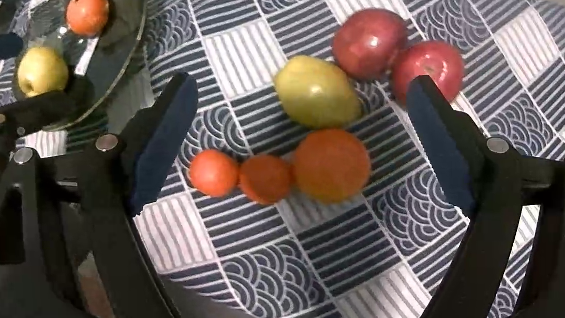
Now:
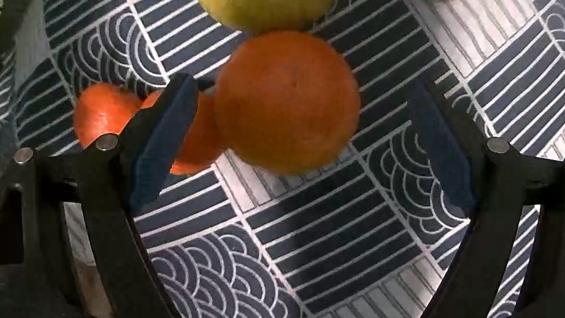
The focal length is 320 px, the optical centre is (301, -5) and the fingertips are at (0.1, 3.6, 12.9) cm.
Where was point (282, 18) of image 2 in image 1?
[334, 123]
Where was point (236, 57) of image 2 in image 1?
[305, 142]
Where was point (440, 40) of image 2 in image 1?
[416, 138]
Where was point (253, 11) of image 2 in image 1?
[319, 118]
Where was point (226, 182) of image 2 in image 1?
[283, 213]
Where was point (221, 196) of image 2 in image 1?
[280, 221]
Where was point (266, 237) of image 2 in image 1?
[307, 246]
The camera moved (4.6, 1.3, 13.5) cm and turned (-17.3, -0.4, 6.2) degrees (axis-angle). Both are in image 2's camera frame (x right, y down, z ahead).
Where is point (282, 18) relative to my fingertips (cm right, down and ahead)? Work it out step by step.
Match in image 1: (334, 123)
Lens distortion: small
Without the rotation = (334, 123) rotated by (17.3, 0.4, -6.2) degrees = (342, 16)
Shift in x = 342 - 282 = 60 px
Pixels from centre = 342 - 301 = 41 px
Depth = (focal length * move right - pixels from centre * move ahead) / shift = (320 * 4.6 - 41 * 13.5) / 60 = (1472 - 553.5) / 60 = 918.5 / 60 = 15.3 cm
Right of the camera = (x - centre x) * depth / focal length = (282 - 301) * 15.3 / 320 = -0.9 cm
Down from the camera = (y - centre y) * depth / focal length = (18 - (-5)) * 15.3 / 320 = 1.1 cm
From the fingertips = (right, down, depth) - fingertips = (-0.9, 1.1, 15.3) - (0.1, 3.6, 12.9) = (-1.0, -2.5, 2.4) cm
Between the fingers? no
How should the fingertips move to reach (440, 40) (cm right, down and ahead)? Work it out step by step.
Match in image 1: (416, 138)
Lens distortion: too large to triangulate
Depth by eye: about 17.3 cm
Right of the camera: about 8.1 cm
Down from the camera: about 2.6 cm
From the fingertips = (right, down, depth) - fingertips = (8.1, 2.6, 17.3) - (0.1, 3.6, 12.9) = (8.0, -1.0, 4.4) cm
Between the fingers? no
